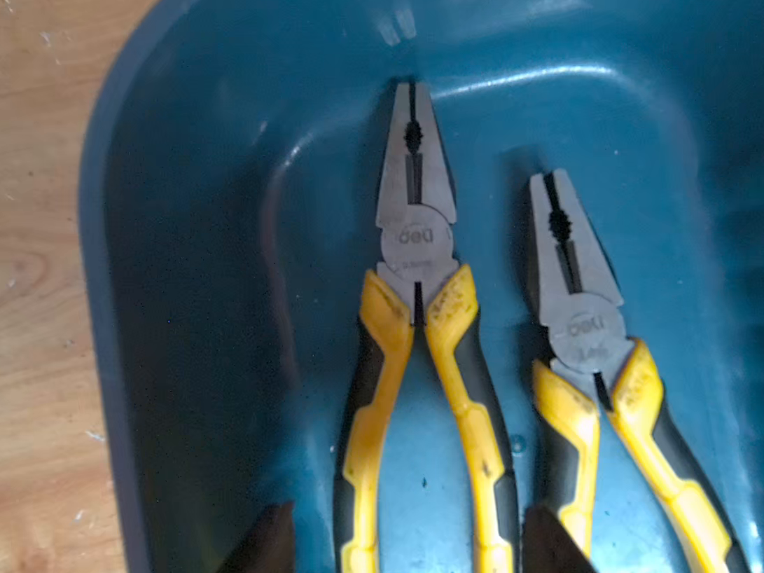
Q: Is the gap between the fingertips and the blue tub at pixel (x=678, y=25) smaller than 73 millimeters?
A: No.
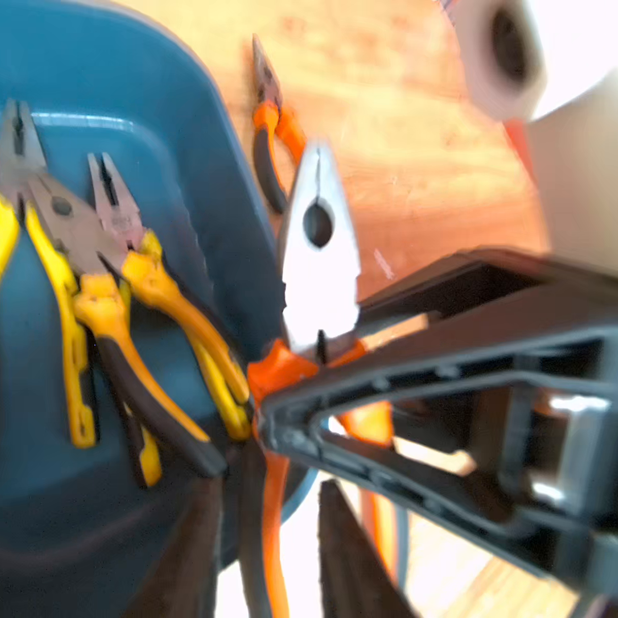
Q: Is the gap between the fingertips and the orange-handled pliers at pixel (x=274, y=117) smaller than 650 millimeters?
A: Yes.
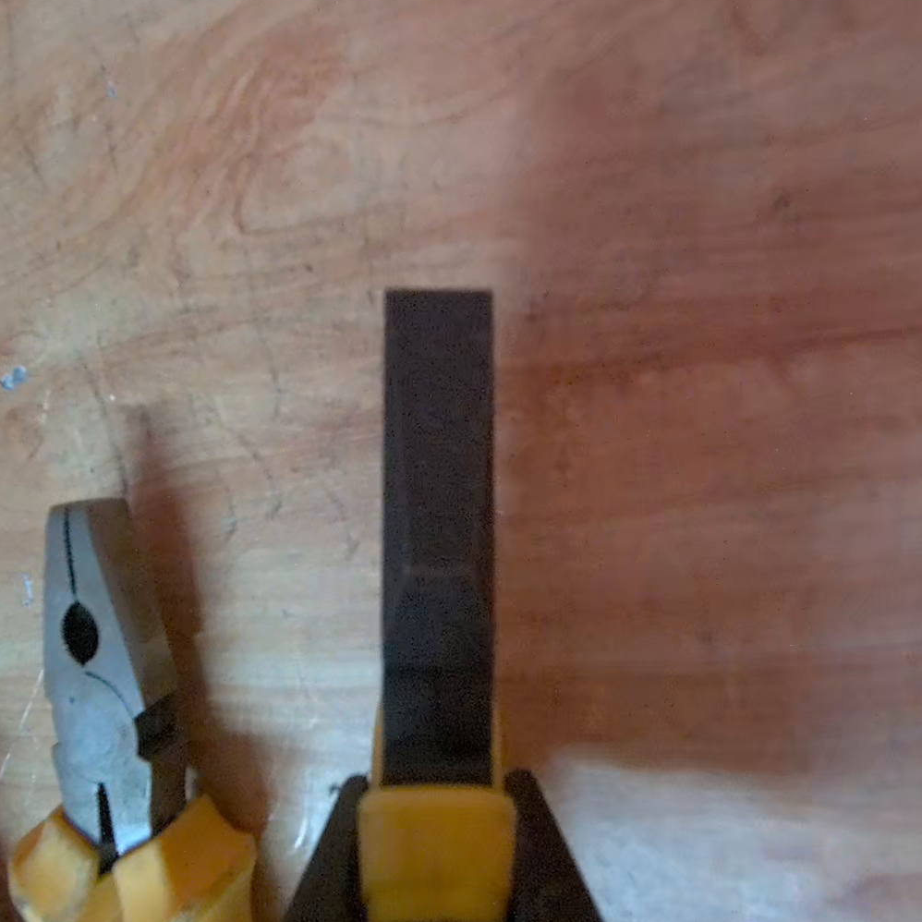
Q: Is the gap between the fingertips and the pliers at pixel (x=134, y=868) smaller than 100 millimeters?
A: Yes.
